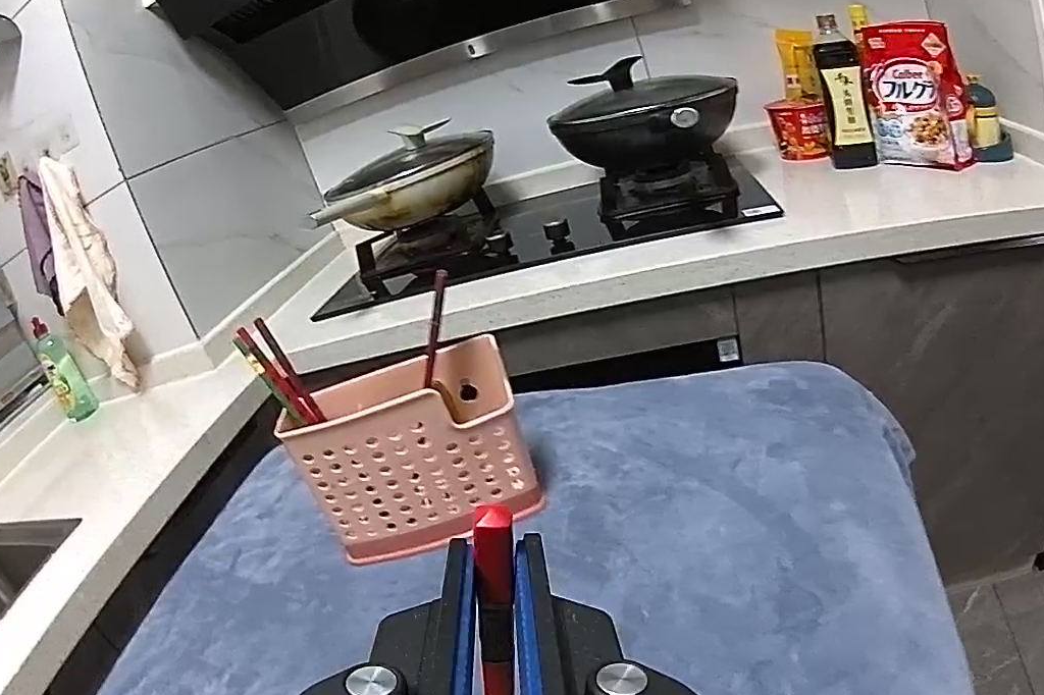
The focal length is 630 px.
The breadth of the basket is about 18 centimeters.
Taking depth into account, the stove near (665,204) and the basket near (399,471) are 66 centimeters apart.
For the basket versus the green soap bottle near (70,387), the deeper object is the green soap bottle.
